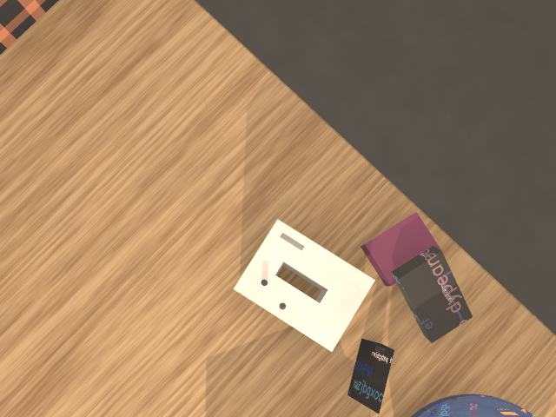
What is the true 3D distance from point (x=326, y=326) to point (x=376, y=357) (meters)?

0.066 m.

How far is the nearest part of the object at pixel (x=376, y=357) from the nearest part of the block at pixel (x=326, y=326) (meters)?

0.026 m.

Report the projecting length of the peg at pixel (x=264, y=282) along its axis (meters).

0.007 m.

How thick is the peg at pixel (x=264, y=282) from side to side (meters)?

0.005 m.

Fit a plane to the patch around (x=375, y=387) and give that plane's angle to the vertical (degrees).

17°.

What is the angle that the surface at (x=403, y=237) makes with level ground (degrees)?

0°.

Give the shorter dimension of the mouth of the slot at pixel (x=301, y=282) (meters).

0.013 m.

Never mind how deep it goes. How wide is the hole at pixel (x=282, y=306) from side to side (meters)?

0.006 m.

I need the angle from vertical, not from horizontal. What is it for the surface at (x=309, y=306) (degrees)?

90°.

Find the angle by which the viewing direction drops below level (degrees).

82°.

